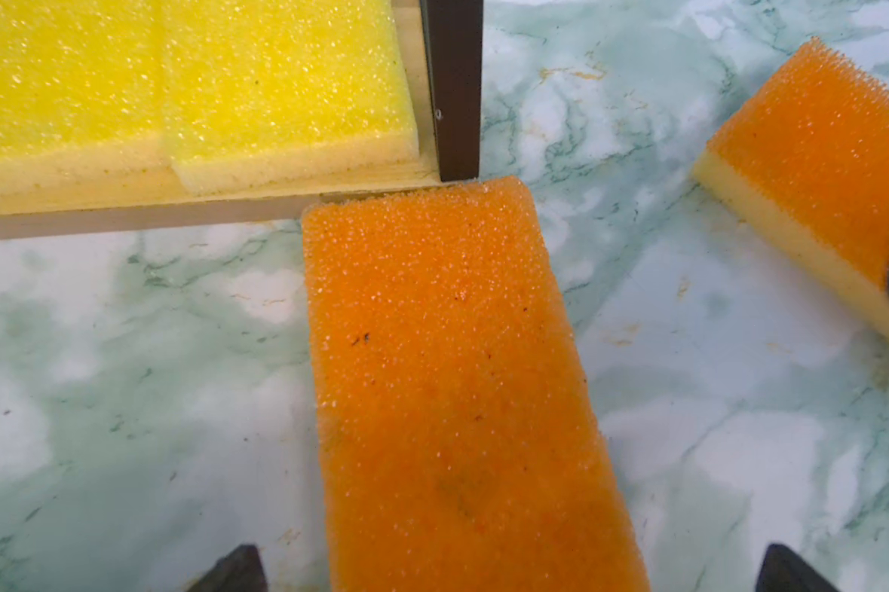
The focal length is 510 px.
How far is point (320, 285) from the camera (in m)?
0.136
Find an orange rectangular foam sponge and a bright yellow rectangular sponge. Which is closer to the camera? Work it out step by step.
Orange rectangular foam sponge: pixel (488, 575), depth ≈ 11.3 cm
Bright yellow rectangular sponge: pixel (16, 89), depth ≈ 13.8 cm
Comparison: 11.3 < 13.8
Closer: orange rectangular foam sponge
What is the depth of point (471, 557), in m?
0.114
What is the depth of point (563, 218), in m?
0.176
